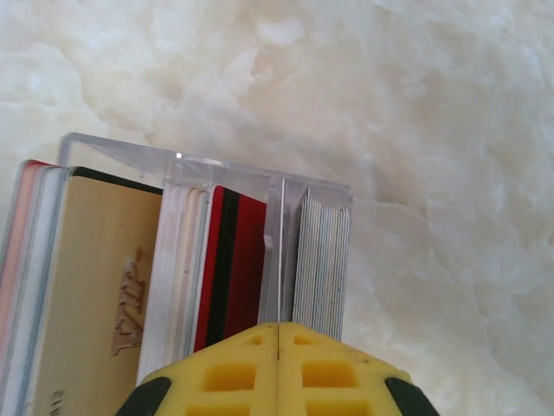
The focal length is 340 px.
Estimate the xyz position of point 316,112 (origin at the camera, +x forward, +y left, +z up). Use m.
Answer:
(0.185, -0.021, 0.054)

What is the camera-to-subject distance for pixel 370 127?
0.190 metres

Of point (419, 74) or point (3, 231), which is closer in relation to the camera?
point (3, 231)

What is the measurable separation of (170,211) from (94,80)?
4.36 inches

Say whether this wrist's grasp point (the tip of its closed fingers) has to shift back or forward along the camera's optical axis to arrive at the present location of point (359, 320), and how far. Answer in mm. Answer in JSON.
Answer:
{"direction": "forward", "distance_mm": 86}

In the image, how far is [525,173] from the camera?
208 mm

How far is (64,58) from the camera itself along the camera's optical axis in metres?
0.163

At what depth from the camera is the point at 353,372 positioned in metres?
0.067

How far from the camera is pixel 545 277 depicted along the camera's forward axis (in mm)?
204

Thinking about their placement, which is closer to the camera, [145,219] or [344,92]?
[145,219]

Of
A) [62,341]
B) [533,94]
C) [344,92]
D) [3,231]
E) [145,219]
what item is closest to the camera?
[62,341]

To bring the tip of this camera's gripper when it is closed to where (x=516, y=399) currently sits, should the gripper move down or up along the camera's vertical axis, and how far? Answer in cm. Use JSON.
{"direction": "down", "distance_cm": 7.2}

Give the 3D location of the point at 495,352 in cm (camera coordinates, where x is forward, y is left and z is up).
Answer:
(19.3, -12.5, -8.1)

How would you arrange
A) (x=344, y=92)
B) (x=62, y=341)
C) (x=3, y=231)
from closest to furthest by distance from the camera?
(x=62, y=341) → (x=3, y=231) → (x=344, y=92)

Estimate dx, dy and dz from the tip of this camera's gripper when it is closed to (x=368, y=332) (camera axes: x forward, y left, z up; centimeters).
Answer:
(8.7, -4.8, -2.9)

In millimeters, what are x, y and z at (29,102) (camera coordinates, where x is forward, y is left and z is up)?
(158, 116, 51)

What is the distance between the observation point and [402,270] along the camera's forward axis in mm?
187

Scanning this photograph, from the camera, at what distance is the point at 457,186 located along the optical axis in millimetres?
198

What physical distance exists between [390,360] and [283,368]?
13.8cm

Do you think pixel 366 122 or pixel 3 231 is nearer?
pixel 3 231

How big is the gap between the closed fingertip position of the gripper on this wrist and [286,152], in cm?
10.9

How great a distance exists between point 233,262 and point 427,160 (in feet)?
0.468

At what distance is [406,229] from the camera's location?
189mm

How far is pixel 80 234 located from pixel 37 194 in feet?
0.045

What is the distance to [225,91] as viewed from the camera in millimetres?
176

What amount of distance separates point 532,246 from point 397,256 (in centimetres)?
9.1

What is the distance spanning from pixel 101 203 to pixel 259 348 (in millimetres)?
57
